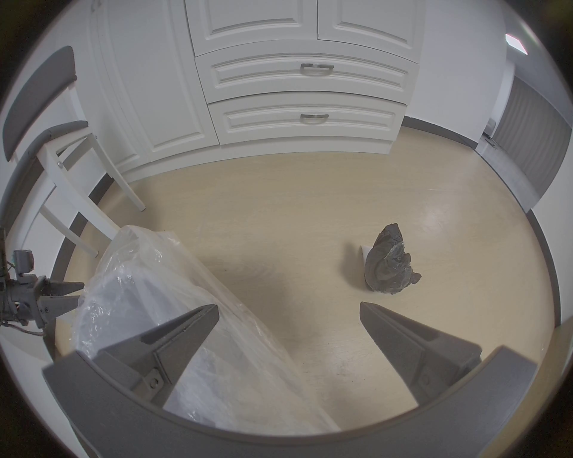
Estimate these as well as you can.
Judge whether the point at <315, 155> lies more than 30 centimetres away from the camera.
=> Yes.
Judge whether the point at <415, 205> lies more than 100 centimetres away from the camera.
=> No.
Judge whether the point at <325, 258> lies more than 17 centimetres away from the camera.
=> Yes.
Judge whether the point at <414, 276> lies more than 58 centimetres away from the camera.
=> No.
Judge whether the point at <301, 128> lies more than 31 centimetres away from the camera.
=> Yes.
